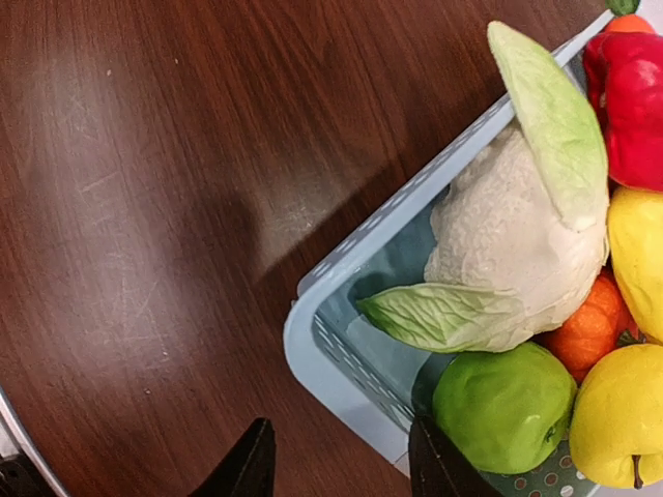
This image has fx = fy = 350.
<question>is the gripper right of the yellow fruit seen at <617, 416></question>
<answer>no</answer>
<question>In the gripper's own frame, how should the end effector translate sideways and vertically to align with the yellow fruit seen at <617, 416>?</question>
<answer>Shift 0.127 meters right and 0.030 meters down.</answer>
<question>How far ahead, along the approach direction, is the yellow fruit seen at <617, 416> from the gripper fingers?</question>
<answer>The yellow fruit seen at <617, 416>: 0.009 meters.</answer>
